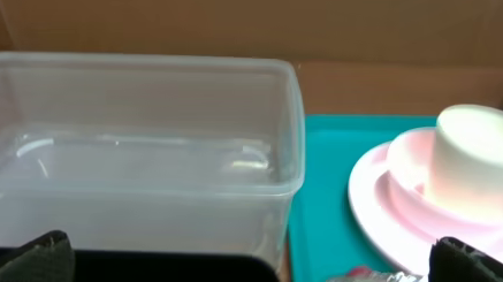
Question: For alignment with the teal tray at (333,249), is a left correction of the hand required?
A. No
B. Yes
Answer: A.

Question: What's the depth of the teal tray at (333,249) in this frame?
A. 311 millimeters
B. 175 millimeters
C. 98 millimeters
Answer: A.

